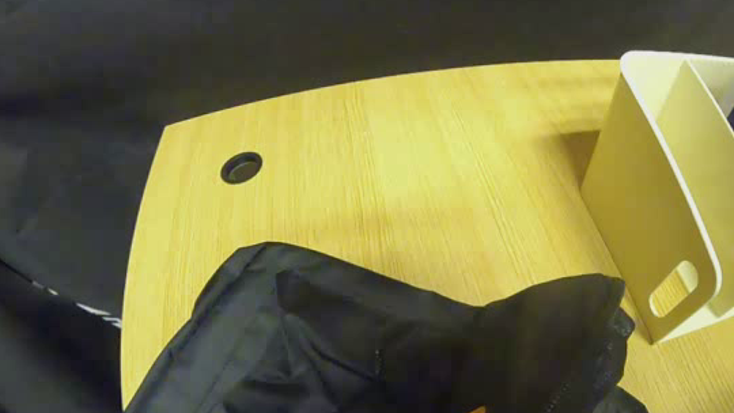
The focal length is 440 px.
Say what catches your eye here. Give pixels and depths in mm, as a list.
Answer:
- bag [366, 370]: 295 mm

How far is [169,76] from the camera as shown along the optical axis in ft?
1.813

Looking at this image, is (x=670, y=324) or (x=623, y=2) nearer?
(x=670, y=324)

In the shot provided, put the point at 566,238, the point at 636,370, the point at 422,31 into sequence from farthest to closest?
1. the point at 422,31
2. the point at 566,238
3. the point at 636,370

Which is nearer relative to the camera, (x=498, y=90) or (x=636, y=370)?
(x=636, y=370)

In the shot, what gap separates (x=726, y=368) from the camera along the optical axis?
29.3cm

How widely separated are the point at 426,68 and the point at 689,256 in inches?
18.58

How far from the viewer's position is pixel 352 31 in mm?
535

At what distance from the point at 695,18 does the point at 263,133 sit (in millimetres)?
682

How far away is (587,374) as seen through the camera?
0.333 feet

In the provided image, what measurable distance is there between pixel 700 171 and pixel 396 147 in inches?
14.06

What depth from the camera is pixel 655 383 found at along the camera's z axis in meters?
0.306

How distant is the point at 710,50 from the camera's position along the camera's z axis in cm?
54.0

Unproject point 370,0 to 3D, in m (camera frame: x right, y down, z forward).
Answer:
(-0.014, -0.288, 0.489)

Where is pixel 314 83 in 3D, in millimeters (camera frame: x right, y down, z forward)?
(-84, -202, 614)

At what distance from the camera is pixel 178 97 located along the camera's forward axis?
591 millimetres

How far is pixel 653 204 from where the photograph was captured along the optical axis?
12.13 inches

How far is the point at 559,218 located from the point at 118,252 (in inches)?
24.90
